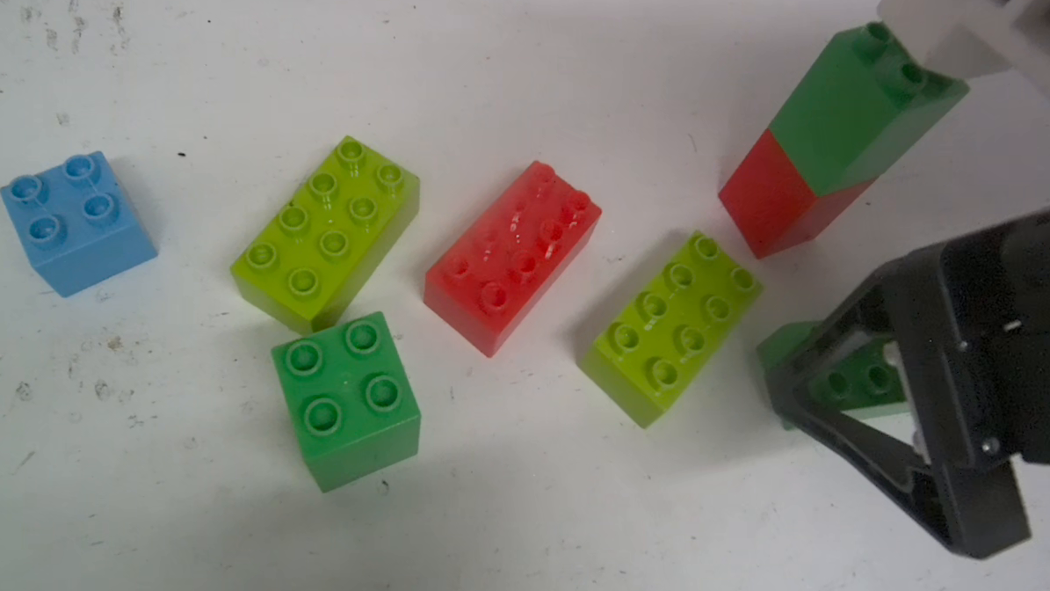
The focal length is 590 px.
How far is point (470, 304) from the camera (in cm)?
19.4
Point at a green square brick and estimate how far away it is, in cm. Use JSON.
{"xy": [347, 391], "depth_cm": 15.6}
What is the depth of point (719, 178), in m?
0.26
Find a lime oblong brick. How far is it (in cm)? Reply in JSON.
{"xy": [312, 259], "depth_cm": 19.2}
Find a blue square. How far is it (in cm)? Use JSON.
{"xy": [83, 237], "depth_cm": 18.3}
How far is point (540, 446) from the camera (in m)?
0.20
